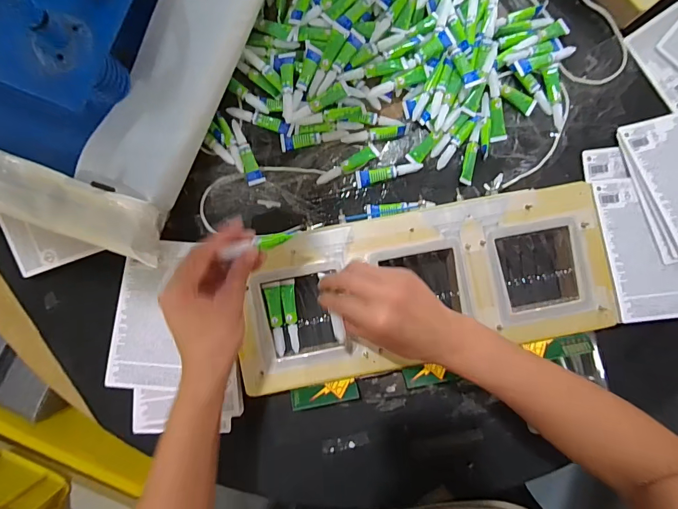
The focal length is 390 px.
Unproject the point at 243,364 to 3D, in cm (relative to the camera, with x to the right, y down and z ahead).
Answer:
(-10.6, 12.2, 43.8)

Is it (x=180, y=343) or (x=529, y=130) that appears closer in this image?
(x=180, y=343)

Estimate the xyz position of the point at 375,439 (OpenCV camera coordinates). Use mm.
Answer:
(44, 223, 475)

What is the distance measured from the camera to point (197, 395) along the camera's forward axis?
325 millimetres

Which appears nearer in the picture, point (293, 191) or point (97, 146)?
point (97, 146)

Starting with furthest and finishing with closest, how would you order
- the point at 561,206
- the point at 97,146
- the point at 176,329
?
the point at 561,206
the point at 97,146
the point at 176,329

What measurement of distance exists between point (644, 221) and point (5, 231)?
2.440 feet

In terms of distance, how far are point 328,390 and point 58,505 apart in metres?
0.551

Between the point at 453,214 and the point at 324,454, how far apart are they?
0.322 meters

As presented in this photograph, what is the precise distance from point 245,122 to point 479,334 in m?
0.359

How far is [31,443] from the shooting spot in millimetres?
679

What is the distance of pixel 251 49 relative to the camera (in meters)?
0.469

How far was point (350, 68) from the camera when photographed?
0.460m

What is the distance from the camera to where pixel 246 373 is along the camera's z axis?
0.436 m

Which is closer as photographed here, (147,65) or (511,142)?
(147,65)

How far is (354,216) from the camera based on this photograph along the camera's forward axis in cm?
47.4

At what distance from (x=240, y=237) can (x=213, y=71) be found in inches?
7.77

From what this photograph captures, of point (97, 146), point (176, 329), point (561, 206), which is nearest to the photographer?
point (176, 329)

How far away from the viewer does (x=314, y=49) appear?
456 mm

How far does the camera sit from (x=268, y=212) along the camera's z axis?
483mm

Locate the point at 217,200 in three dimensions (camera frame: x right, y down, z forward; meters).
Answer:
(-0.148, -0.065, 0.480)

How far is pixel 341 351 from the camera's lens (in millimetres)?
441

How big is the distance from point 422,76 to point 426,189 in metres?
0.132
